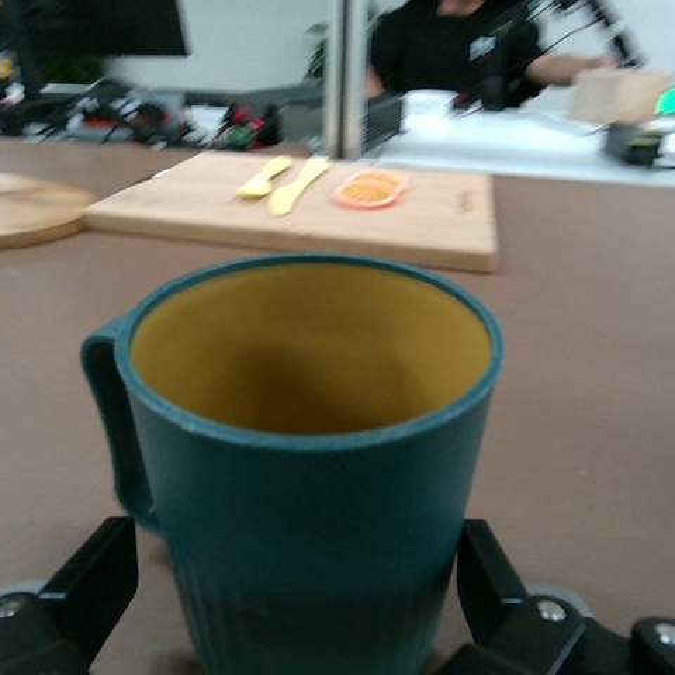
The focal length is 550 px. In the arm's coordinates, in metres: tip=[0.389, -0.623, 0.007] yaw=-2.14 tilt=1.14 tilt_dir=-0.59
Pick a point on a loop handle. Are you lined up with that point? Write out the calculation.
Loop handle: pixel (107, 421)
Spot straight below the gripper: (296, 580)
Offset right in the image ≈ -0.054 m
Offset up in the image ≈ 0.012 m
Image right, in the arm's axes = (cos(yaw), sin(yaw)) = (cos(-2.14), sin(-2.14)) = (-0.539, -0.842)
Image up, in the arm's axes = (-sin(yaw), cos(yaw)) = (0.842, -0.539)
Move = offset right · image right + offset up · image up = -0.054 · (-0.539, -0.842) + 0.012 · (0.842, -0.539) = (0.039, 0.039) m
Goal = tip + move = (0.389, -0.623) + (0.039, 0.039) = (0.428, -0.584) m
Length of the move = √(0.039² + 0.039²) = 0.055 m
Lined up (within 0.02 m)? 0.055 ≥ 0.02, so no
